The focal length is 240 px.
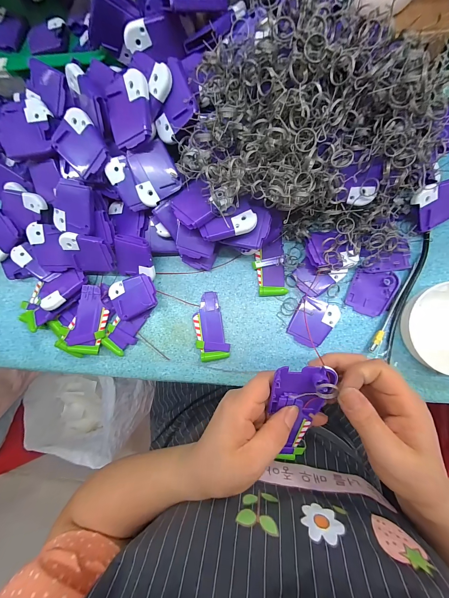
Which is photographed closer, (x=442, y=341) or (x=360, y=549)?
(x=360, y=549)

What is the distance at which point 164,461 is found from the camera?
238 mm

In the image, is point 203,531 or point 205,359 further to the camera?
point 205,359

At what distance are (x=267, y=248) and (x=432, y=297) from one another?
0.20 meters

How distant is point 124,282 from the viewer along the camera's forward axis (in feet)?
1.05

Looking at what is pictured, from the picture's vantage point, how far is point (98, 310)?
324mm

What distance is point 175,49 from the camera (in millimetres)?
267

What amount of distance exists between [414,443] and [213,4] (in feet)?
1.39

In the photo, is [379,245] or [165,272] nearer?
[379,245]

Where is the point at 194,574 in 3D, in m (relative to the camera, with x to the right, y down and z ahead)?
(-0.022, 0.203, 0.177)

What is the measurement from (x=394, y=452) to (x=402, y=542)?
0.09 meters

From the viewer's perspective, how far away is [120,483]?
0.859ft

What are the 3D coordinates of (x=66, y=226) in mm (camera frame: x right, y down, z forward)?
(-198, -90, 302)

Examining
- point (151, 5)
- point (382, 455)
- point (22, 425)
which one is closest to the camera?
point (382, 455)

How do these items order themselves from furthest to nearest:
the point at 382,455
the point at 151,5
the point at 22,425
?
1. the point at 22,425
2. the point at 151,5
3. the point at 382,455

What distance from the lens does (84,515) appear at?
0.881 feet

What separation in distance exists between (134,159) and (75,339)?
0.772 feet

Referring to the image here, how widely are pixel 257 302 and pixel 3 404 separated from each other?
65.6cm

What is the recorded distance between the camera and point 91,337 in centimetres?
32.2

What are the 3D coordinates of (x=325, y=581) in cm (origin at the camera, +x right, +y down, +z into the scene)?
(7.2, 20.2, 17.2)

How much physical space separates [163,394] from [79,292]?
275 millimetres

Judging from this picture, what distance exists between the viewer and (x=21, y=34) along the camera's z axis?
38.1 centimetres

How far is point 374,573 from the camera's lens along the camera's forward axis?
17.4 cm
